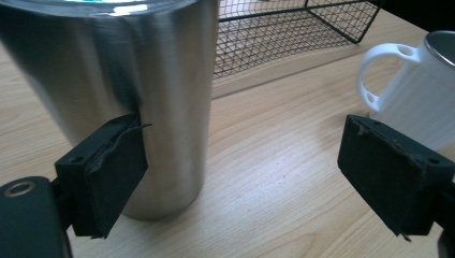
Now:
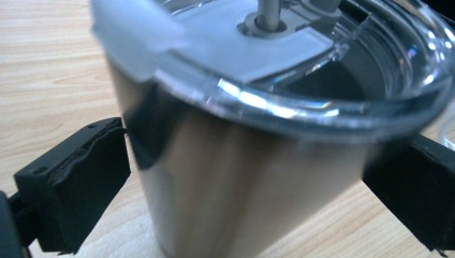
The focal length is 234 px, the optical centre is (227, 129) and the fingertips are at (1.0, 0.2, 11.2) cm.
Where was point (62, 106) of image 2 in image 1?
[21, 99]
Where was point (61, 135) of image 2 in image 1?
[19, 124]
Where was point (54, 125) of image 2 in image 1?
[11, 115]
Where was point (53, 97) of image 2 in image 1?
[10, 92]
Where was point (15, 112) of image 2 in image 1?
out of view
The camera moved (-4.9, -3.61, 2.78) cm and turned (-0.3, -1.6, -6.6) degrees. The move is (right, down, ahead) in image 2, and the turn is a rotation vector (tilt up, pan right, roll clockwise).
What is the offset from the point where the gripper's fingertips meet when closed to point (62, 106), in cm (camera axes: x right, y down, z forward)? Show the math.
Same point in image 1: (21, 99)
Lens distortion: small
With the camera's turn undone = (21, 99) rotated by (0.3, 1.6, 6.6) degrees = (37, 76)
Parallax in y = 76 - 106 = -30 px
Pixels from centre = 76 - 129 = -53 px
Depth = (focal length × move down - pixels from centre × move ahead) / parallax = (234 × (-3.61) - (-53) × 2.78) / (-30) = (-844.74 - (-147.34)) / (-30) = -697.4 / (-30) = 23.2 cm
Right of the camera ≈ -16.5 cm
Down from the camera ≈ -2.2 cm
From the fingertips = (right, down, depth) - fingertips = (-16.5, -2.2, 23.2) - (1.0, 0.2, 11.2) = (-17.5, -2.4, 12.0) cm
Between the fingers? no
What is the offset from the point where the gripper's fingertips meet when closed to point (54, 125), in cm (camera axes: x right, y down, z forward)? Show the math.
Same point in image 1: (11, 115)
Lens distortion: small
With the camera's turn undone = (11, 115) rotated by (0.3, 1.6, 6.6) degrees = (26, 90)
Parallax in y = 90 - 125 = -35 px
Pixels from centre = 90 - 129 = -39 px
Depth = (focal length × move down - pixels from centre × move ahead) / parallax = (234 × (-3.61) - (-39) × 2.78) / (-35) = (-844.74 - (-108.42)) / (-35) = -736.32 / (-35) = 21.0 cm
Right of the camera ≈ -15.7 cm
Down from the camera ≈ -0.4 cm
From the fingertips = (right, down, depth) - fingertips = (-15.7, -0.4, 21.0) - (1.0, 0.2, 11.2) = (-16.7, -0.6, 9.8) cm
Between the fingers? no
